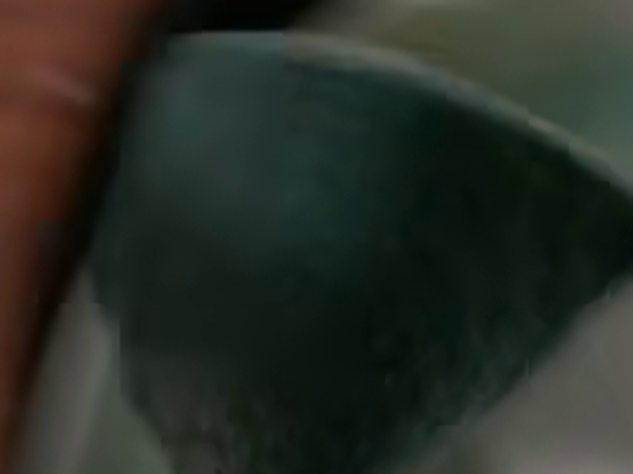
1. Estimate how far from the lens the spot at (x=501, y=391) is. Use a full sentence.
The camera sees the spot at (x=501, y=391) at a depth of 12.1 centimetres.
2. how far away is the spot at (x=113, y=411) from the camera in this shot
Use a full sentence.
The camera sees the spot at (x=113, y=411) at a depth of 12.4 centimetres.
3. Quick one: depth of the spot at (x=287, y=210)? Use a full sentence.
The scene depth at the spot at (x=287, y=210) is 11.9 centimetres.
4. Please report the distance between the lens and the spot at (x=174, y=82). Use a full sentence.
The camera sees the spot at (x=174, y=82) at a depth of 12.5 centimetres.
